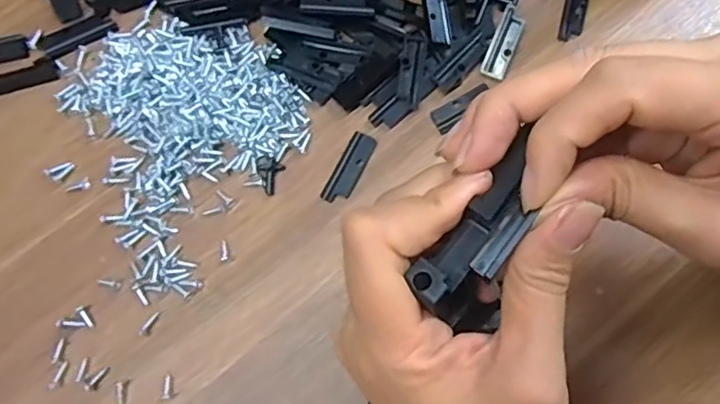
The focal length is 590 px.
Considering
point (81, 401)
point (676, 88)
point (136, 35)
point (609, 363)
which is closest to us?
point (676, 88)

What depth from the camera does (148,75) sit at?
0.987ft

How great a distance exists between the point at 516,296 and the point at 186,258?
174mm

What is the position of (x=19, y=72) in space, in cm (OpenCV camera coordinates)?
(-16.4, -6.4, 31.4)

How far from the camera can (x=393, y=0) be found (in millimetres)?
291

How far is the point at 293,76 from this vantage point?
0.29 meters

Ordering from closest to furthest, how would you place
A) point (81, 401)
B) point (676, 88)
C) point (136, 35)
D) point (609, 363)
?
point (676, 88)
point (609, 363)
point (81, 401)
point (136, 35)

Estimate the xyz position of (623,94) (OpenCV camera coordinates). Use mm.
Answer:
(65, -27, 136)

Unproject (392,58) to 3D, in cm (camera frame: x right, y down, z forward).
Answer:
(1.7, -7.1, 28.5)

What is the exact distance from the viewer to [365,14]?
0.939 ft

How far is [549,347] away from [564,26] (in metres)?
0.18

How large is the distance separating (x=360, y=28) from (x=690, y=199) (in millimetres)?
185

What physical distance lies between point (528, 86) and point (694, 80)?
0.04 m

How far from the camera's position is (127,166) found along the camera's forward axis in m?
0.30

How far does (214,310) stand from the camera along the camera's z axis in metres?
0.28

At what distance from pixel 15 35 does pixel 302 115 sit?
0.15 meters

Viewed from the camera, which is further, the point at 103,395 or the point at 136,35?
the point at 136,35

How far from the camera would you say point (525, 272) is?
158 mm

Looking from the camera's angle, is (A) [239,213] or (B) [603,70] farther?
(A) [239,213]

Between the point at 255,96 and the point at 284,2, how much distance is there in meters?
0.05

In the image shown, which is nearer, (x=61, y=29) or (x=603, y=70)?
(x=603, y=70)

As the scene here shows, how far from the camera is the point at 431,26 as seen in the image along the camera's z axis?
278 mm

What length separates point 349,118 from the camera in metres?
0.29
